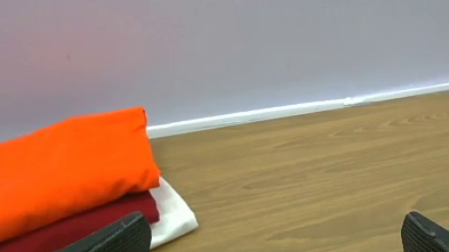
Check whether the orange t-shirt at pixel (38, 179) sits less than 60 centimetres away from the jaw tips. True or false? true
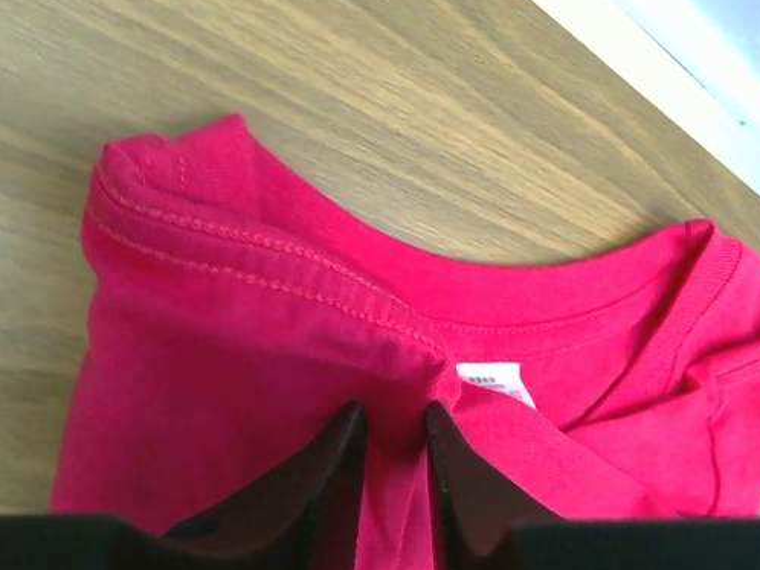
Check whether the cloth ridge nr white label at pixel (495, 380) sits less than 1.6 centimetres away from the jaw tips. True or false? false
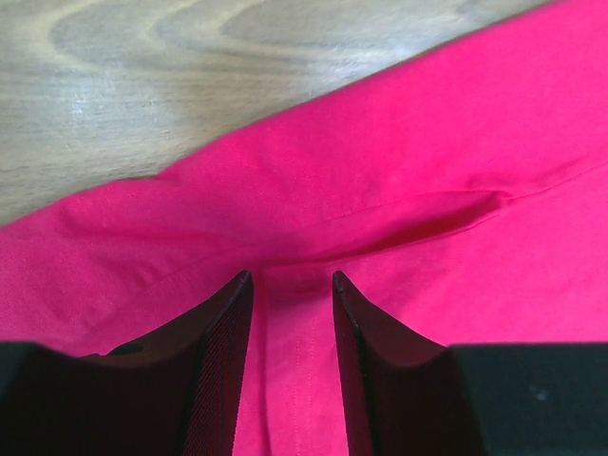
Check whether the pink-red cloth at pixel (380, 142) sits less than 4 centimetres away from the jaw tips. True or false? false
